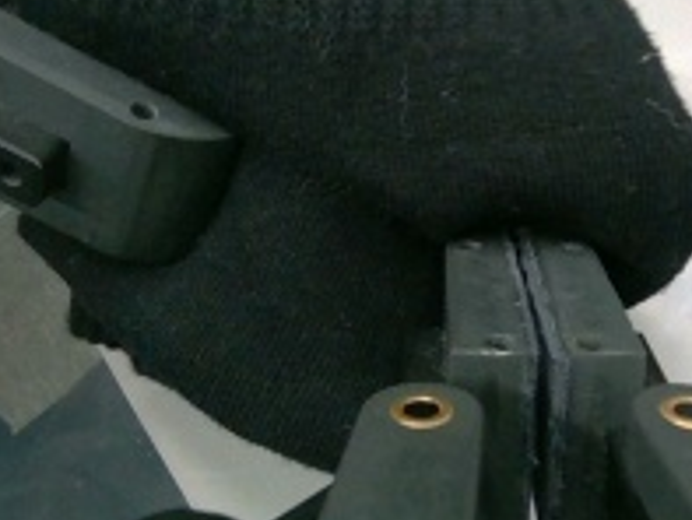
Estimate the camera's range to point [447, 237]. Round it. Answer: 9 centimetres
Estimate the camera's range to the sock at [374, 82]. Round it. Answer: 9 centimetres
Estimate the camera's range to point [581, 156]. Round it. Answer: 9 centimetres
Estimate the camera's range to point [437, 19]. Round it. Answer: 9 centimetres
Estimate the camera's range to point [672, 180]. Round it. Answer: 9 centimetres
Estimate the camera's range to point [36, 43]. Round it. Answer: 8 centimetres
